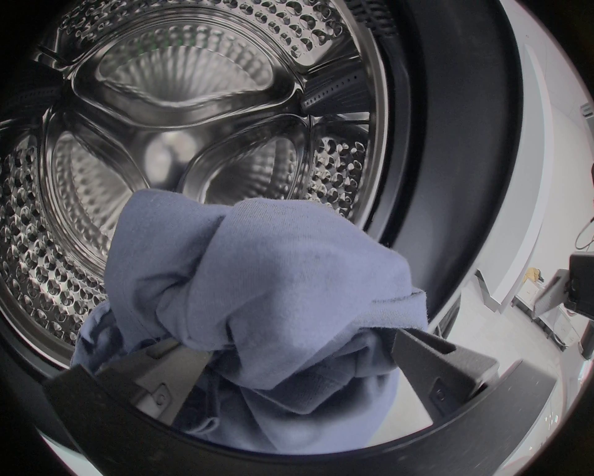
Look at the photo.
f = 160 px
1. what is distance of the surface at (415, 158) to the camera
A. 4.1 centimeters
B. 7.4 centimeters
B
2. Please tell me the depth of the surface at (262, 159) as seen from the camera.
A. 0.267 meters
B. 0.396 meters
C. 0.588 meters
A
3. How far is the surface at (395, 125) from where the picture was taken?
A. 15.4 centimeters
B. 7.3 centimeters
B
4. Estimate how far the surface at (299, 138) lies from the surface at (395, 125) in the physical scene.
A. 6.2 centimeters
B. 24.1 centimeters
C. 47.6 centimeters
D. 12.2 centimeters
B
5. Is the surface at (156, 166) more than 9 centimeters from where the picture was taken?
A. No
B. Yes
B
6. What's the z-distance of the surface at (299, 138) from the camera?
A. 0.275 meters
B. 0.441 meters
A
